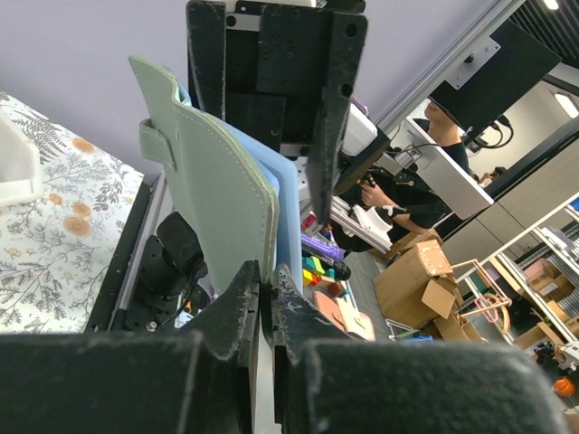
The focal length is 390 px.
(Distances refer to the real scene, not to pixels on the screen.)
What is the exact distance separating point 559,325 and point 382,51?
3.70 metres

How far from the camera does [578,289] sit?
3600mm

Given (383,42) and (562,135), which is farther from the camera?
(562,135)

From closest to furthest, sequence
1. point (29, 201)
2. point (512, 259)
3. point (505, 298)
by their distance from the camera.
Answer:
point (29, 201) < point (505, 298) < point (512, 259)

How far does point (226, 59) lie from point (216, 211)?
11.0cm

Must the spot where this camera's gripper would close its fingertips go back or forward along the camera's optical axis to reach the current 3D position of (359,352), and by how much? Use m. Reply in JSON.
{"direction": "back", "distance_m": 0.115}

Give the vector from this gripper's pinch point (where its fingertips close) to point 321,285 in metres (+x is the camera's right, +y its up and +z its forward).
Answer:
(0.087, -0.146, 0.801)

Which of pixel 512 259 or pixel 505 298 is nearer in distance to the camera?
pixel 505 298

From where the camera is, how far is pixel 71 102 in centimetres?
71.0

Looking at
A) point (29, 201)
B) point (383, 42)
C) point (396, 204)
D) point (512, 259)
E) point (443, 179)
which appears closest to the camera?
point (29, 201)

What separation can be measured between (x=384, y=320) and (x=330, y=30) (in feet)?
10.65

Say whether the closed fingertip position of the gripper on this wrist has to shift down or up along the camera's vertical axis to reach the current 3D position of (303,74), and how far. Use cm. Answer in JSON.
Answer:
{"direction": "up", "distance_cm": 10.5}

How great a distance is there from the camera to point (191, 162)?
0.16 meters

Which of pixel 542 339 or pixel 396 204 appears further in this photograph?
pixel 542 339

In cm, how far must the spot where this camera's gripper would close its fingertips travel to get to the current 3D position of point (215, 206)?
3.2

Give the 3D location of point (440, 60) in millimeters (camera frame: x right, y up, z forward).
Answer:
(284, 296, 748)

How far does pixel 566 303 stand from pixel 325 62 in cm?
430.4

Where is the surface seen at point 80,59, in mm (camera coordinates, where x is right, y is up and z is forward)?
(-374, 282, 673)

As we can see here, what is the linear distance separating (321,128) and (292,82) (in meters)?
0.04

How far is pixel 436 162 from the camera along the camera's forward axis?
1027 millimetres

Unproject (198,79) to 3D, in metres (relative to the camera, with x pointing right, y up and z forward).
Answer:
(-0.050, 0.076, 0.213)

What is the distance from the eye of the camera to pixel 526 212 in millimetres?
4347

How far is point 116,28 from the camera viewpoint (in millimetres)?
655

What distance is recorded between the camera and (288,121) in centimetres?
24.7

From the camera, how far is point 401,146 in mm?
1064

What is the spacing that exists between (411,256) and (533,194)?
6.486 ft

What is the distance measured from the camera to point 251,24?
8.69 inches
